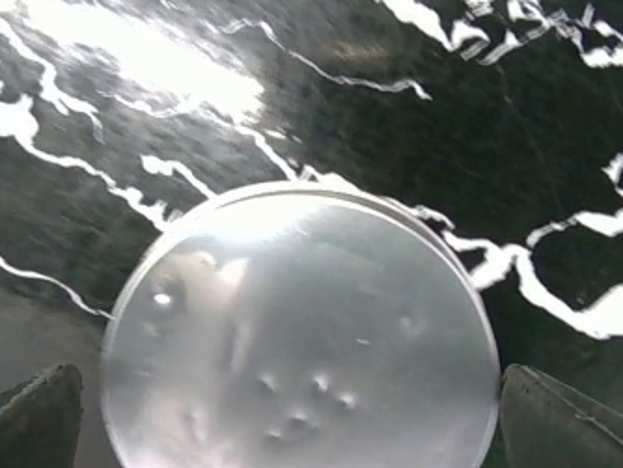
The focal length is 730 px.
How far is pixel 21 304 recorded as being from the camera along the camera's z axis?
0.535ft

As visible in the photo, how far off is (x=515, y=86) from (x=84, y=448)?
126mm

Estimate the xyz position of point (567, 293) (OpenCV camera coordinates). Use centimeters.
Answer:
(5.6, 1.3, 16.1)

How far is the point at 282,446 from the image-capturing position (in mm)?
139

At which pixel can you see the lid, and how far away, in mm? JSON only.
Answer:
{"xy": [301, 373], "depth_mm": 136}

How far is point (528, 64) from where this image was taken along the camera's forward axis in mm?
153

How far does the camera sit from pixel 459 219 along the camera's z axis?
0.519 ft

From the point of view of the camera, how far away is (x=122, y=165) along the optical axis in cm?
15.7

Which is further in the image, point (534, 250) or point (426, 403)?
point (534, 250)

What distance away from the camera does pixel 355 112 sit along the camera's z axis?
0.155 meters

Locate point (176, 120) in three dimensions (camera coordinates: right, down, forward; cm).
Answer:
(-2.9, -2.4, 15.6)

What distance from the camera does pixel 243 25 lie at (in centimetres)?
15.2

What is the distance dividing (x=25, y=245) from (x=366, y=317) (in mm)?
79

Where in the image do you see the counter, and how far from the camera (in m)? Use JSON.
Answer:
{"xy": [159, 0], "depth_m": 0.152}

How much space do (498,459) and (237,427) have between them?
0.067m

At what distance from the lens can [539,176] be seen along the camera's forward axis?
156 millimetres

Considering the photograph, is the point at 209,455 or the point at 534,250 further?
the point at 534,250

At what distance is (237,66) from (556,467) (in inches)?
3.87
